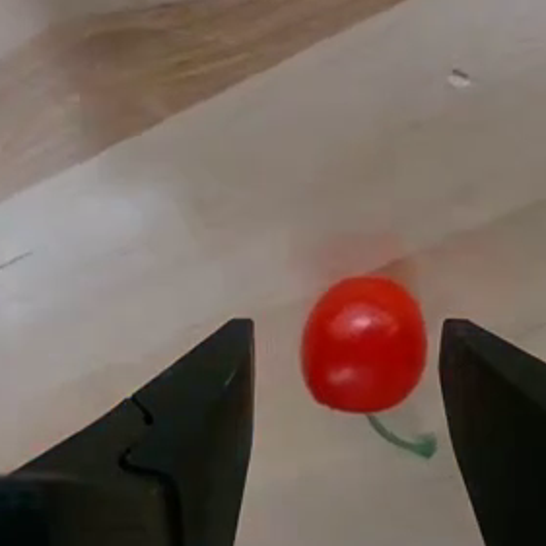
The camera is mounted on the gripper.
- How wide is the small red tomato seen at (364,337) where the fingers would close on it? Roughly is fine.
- 2 cm.
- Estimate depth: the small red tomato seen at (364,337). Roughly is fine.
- 11 cm.
